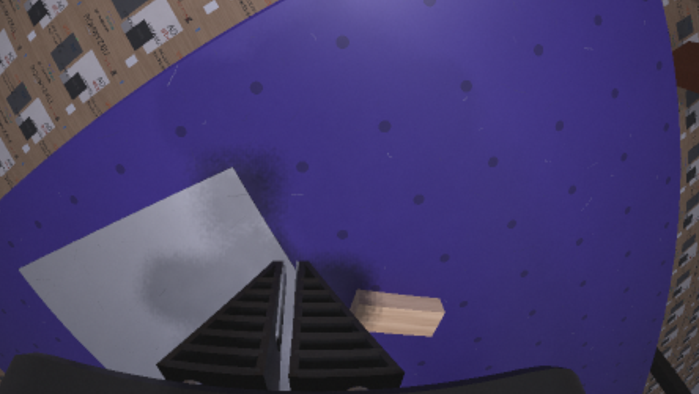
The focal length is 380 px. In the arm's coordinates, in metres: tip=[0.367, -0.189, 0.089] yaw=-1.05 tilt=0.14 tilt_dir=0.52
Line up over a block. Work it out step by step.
Block: at (397, 312)
Going straight down, the gripper lands at: (304, 142)
Offset right in the image ≈ 0.068 m
Offset up in the image ≈ -0.134 m
Image right, in the arm's axes = (cos(yaw), sin(yaw)) = (cos(-1.05), sin(-1.05)) = (0.498, -0.867)
Image up, in the arm's axes = (-sin(yaw), cos(yaw)) = (0.867, 0.498)
Move = offset right × image right + offset up × image up = 0.068 × (0.498, -0.867) + (-0.134) × (0.867, 0.498) = (-0.082, -0.126) m
Goal = tip + move = (0.367, -0.189) + (-0.082, -0.126) = (0.285, -0.315) m
Length of the move = √((-0.082)² + (-0.126)²) = 0.150 m
Lined up already (within 0.02 m)? 0.150 ≥ 0.02, so no
